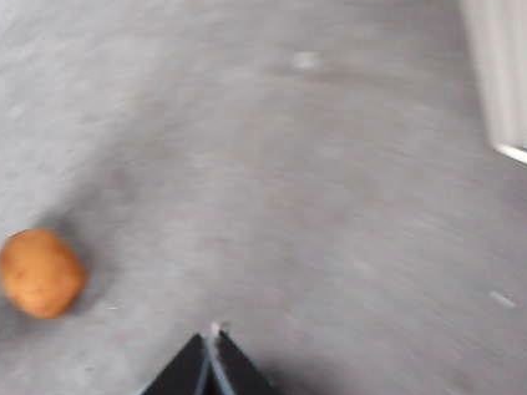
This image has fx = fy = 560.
- How far in front of the end effector tip, along its axis, is the potato? Round it. Tell me briefly.
- 0.28 meters along the approach axis.
- In order to align with the potato, should the arm translate left or right? Tell me briefly.
- left
